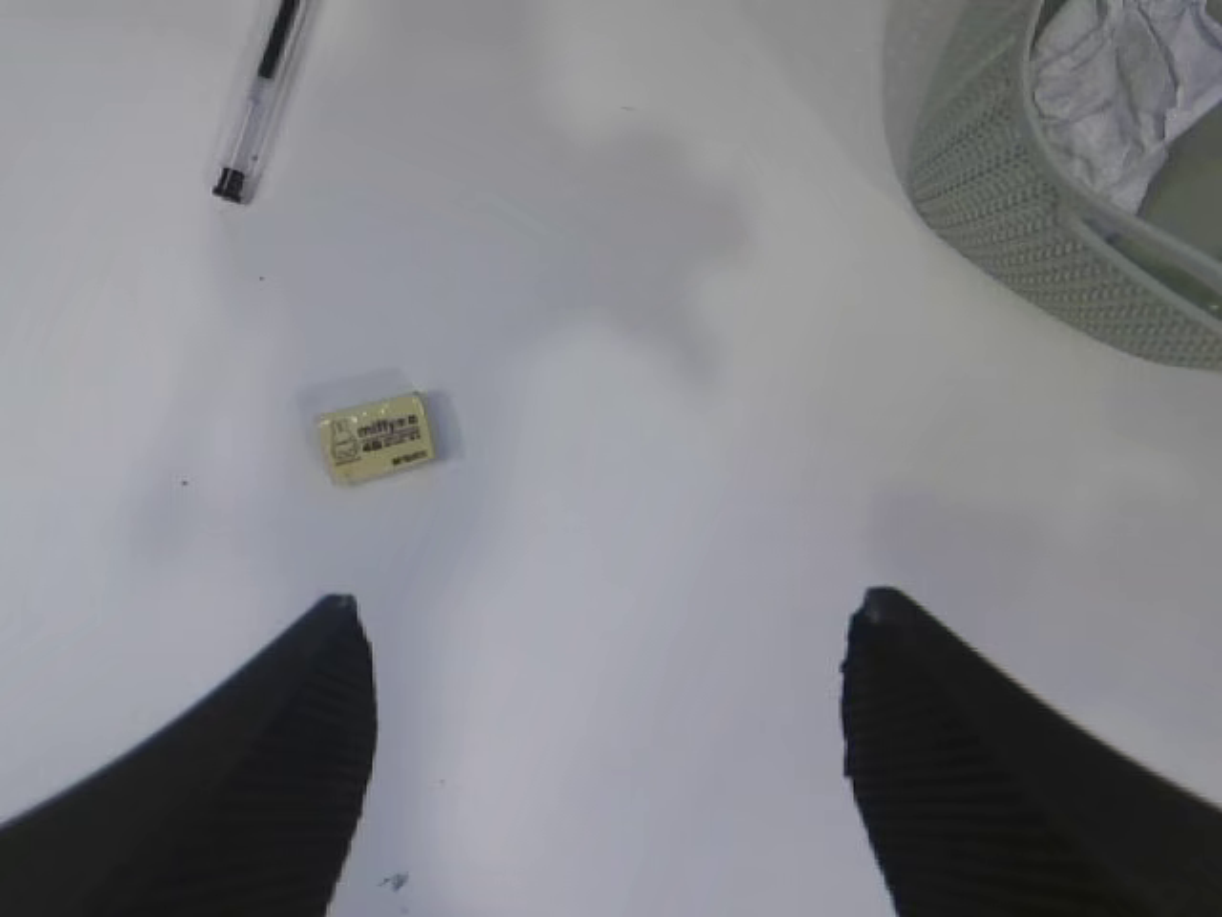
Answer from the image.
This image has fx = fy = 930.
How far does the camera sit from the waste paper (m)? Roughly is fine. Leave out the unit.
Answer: 0.29
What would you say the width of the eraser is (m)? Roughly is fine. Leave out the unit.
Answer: 0.02
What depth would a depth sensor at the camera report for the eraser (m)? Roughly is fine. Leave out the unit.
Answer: 0.28
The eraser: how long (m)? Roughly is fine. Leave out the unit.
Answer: 0.03
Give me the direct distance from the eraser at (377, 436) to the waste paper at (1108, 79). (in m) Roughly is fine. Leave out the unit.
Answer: 0.25
